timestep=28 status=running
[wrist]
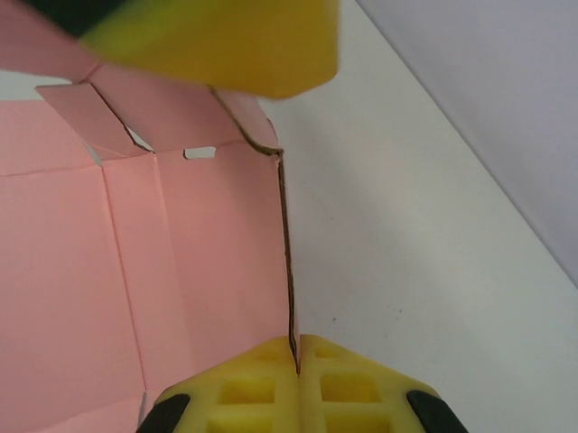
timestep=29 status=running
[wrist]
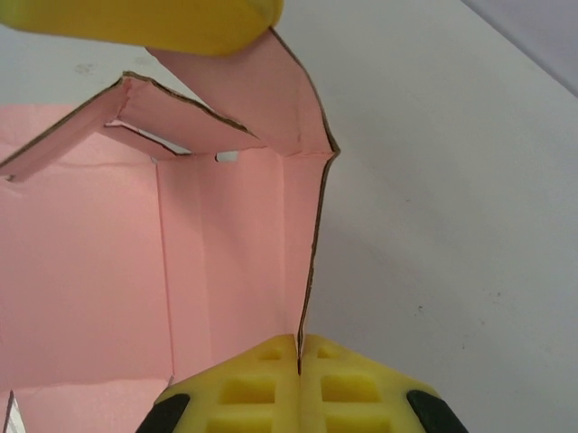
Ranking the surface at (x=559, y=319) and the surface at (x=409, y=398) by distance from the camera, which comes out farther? the surface at (x=559, y=319)
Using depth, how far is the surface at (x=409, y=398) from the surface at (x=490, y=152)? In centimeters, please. 35.0 cm
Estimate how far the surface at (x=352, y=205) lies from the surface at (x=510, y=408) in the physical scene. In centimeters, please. 19.6 cm
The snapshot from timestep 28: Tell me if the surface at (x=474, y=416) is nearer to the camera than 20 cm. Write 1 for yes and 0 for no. 0
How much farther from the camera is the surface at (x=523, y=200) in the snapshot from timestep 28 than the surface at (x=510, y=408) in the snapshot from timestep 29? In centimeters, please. 21.0 cm
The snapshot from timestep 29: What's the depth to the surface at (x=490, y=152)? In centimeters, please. 34.8 cm
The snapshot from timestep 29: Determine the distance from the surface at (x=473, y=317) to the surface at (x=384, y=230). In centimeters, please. 9.9 cm
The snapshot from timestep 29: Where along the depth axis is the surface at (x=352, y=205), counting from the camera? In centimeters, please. 30.7 cm
